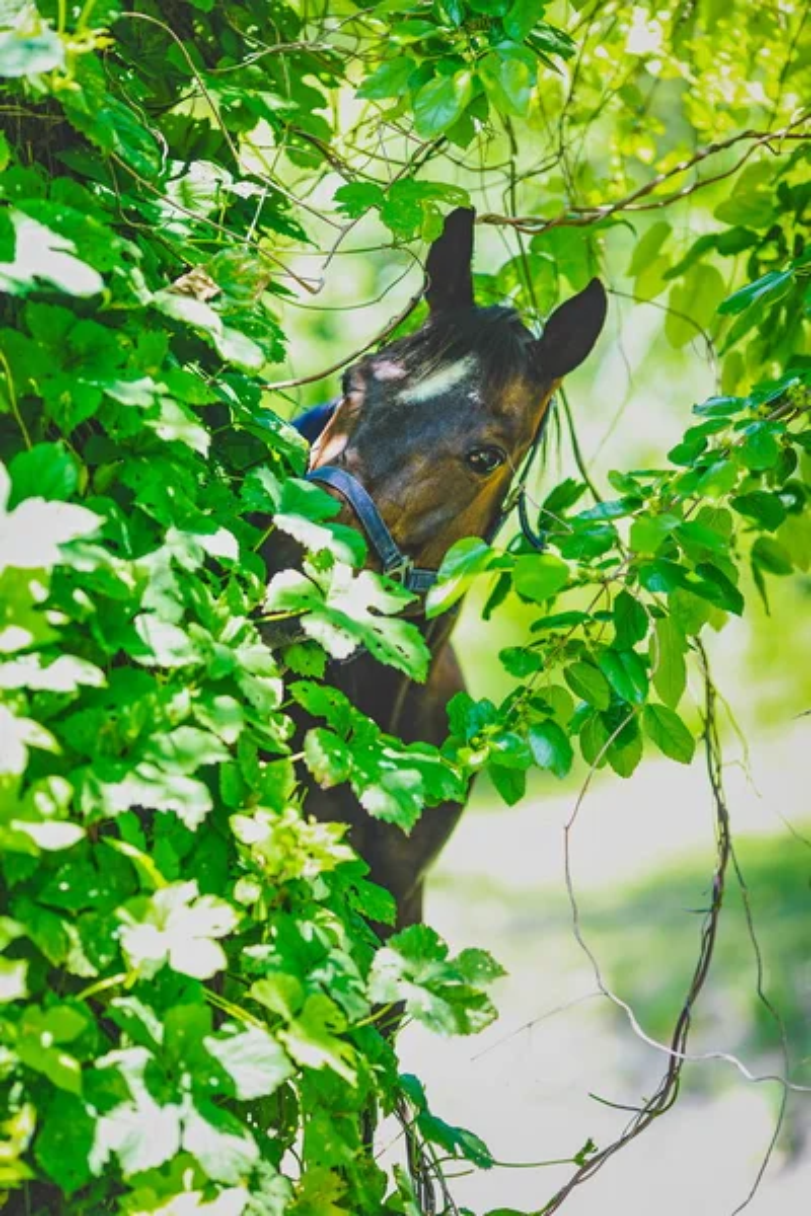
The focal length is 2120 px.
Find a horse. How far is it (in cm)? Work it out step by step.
Location: (432, 495)
Opposite edges: (396, 927), (469, 209)
Apparent size = √((469 - 396)² + (927 - 209)²) = 722 px
Real size ≈ 114.2 cm
Distance from the camera = focal length × real size / apparent size = 2120 × 114.2 / 722 = 335.3 cm
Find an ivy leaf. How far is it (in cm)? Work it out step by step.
Location: (434, 981)
Opposite edges: (378, 953), (493, 1010)
Apparent size = √((493 - 378)² + (1010 - 953)²) = 128 px
Real size ≈ 15.7 cm
Distance from the camera = focal length × real size / apparent size = 2120 × 15.7 / 128 = 260.0 cm
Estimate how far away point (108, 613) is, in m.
2.499
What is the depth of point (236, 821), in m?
2.572
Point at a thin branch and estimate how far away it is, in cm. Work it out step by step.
Location: (353, 355)
Opposite edges: (268, 392), (424, 288)
Apparent size = √((424 - 268)² + (392 - 288)²) = 187 px
Real size ≈ 28.9 cm
Distance from the camera = focal length × real size / apparent size = 2120 × 28.9 / 187 = 327.6 cm
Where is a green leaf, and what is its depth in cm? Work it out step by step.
Location: (175, 931)
Opposite edges: (120, 933), (232, 929)
Apparent size = √((232 - 120)² + (933 - 929)²) = 112 px
Real size ≈ 12.6 cm
Distance from the camera = focal length × real size / apparent size = 2120 × 12.6 / 112 = 238.5 cm
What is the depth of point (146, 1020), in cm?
242.1
